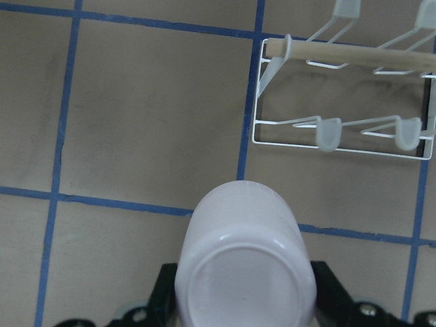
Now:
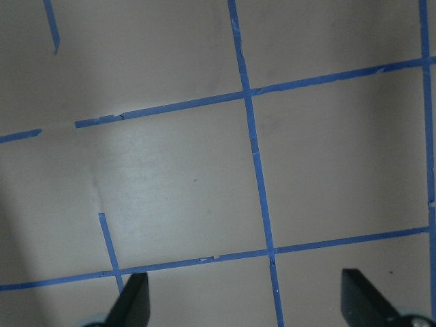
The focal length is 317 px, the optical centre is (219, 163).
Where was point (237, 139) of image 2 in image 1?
[32, 240]
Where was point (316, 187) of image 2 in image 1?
[101, 315]
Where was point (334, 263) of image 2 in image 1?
out of view
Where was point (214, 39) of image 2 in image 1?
[37, 135]
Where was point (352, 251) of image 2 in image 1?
out of view
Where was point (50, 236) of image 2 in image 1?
out of view
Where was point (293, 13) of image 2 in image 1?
[120, 135]
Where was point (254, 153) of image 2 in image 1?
[46, 259]
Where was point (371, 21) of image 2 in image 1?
[191, 166]
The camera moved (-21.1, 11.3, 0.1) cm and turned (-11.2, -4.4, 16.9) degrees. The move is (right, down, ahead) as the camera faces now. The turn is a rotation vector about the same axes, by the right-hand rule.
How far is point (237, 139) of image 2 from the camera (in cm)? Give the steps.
Same point in image 1: (32, 240)
Lens distortion: small
Corrected for the turn = (32, 240) rotated by (11.2, 4.4, -16.9) degrees = (89, 219)
Disparity in x = 89 − 237 = -148 px
Pixels from centre = 89 − 219 = -130 px
Depth = (focal length × move right − pixels from centre × move ahead) ÷ disparity = (317 × (-21.1) − (-130) × 0.1) ÷ (-148) = (-6688.7 − (-13)) ÷ (-148) = -6675.7 ÷ (-148) = 45.1 cm
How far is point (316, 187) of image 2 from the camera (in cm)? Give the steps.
Same point in image 1: (101, 315)
Lens distortion: small
Corrected for the turn = (101, 315) rotated by (11.2, 4.4, -16.9) degrees = (171, 264)
Disparity in x = 171 − 316 = -145 px
Pixels from centre = 171 − 219 = -48 px
Depth = (focal length × move right − pixels from centre × move ahead) ÷ disparity = (317 × (-21.1) − (-48) × 0.1) ÷ (-145) = (-6688.7 − (-4.8)) ÷ (-145) = -6683.9 ÷ (-145) = 46.1 cm
